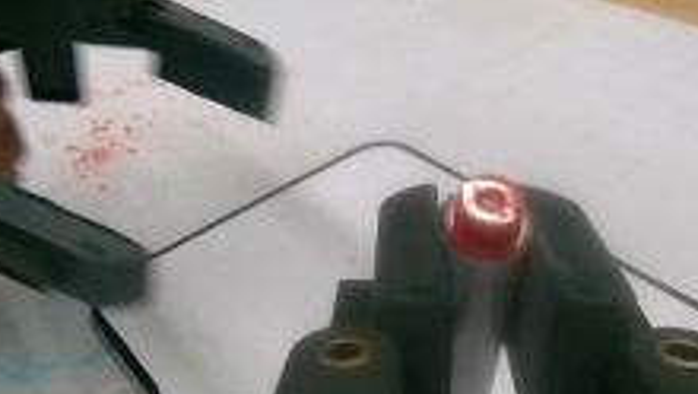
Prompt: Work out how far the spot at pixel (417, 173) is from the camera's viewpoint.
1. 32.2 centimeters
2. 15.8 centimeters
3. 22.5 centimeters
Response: 1.

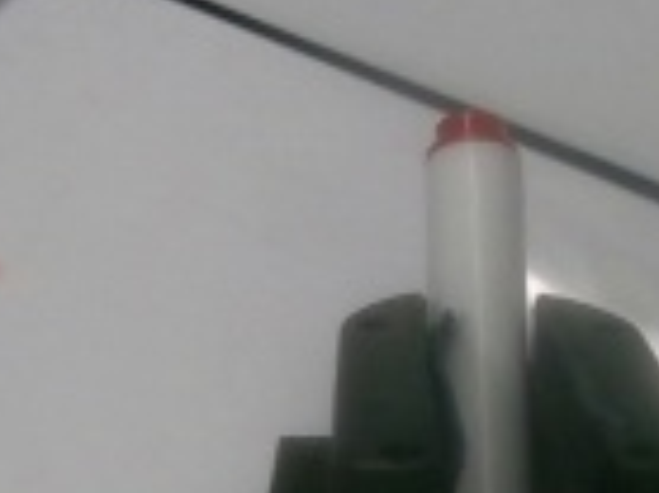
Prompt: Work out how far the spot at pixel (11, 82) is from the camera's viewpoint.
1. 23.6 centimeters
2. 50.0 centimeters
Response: 1.

